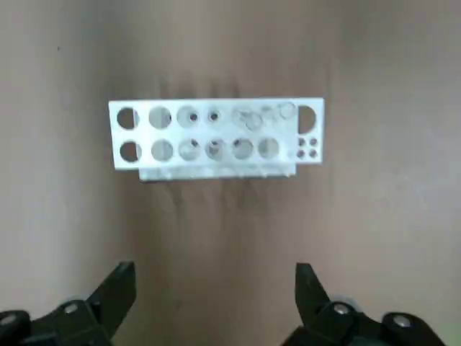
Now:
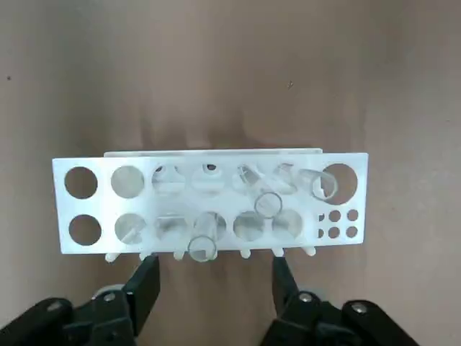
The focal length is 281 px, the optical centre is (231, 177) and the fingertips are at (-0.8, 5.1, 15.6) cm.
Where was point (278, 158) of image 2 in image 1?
[261, 103]
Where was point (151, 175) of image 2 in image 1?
[176, 113]
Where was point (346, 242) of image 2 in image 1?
[309, 161]
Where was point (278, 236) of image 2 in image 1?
[263, 156]
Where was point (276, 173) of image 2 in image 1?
[261, 113]
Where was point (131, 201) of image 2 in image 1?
[162, 131]
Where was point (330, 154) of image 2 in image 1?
[297, 99]
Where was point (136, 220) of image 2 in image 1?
[165, 146]
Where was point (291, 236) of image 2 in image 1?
[271, 156]
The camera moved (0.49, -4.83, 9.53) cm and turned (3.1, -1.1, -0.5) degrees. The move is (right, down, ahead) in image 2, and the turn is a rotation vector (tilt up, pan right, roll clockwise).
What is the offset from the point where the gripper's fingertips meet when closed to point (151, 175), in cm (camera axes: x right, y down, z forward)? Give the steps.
Same point in image 1: (176, 113)
Lens distortion: small
Without the rotation = (176, 113) rotated by (-3.1, 1.1, 0.5) degrees = (183, 129)
Parallax in y = 129 - 175 = -46 px
Pixels from centre = 129 - 177 = -48 px
Depth = (focal length * move down - pixels from centre * move ahead) / parallax = (281 * (-4.83) - (-48) * 9.53) / (-46) = (-1357.23 - (-457.44)) / (-46) = -899.79 / (-46) = 19.6 cm
Right of the camera = (x - centre x) * depth / focal length = (151 - 231) * 19.6 / 281 = -5.6 cm
Down from the camera = (y - centre y) * depth / focal length = (175 - 177) * 19.6 / 281 = -0.1 cm
Offset = (right, down, depth) - fingertips = (-5.6, -0.1, 19.6) - (-0.8, 5.1, 15.6) = (-4.8, -5.2, 4.0) cm
Would closing now pinch that exact spot? no
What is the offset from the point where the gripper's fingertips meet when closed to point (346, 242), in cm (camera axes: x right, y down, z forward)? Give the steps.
Same point in image 1: (309, 161)
Lens distortion: small
Without the rotation = (309, 161) rotated by (-3.1, 1.1, 0.5) degrees = (315, 177)
Parallax in y = 177 - 242 = -65 px
Pixels from centre = 177 - 177 = 0 px
Depth = (focal length * move down - pixels from centre * move ahead) / parallax = (281 * (-4.83) - 0 * 9.53) / (-65) = (-1357.23 - 0) / (-65) = -1357.23 / (-65) = 20.9 cm
Right of the camera = (x - centre x) * depth / focal length = (346 - 231) * 20.9 / 281 = 8.6 cm
Down from the camera = (y - centre y) * depth / focal length = (242 - 177) * 20.9 / 281 = 4.8 cm
Offset = (right, down, depth) - fingertips = (8.6, 4.8, 20.9) - (-0.8, 5.1, 15.6) = (9.4, -0.3, 5.3) cm
Would closing now pinch that exact spot? no
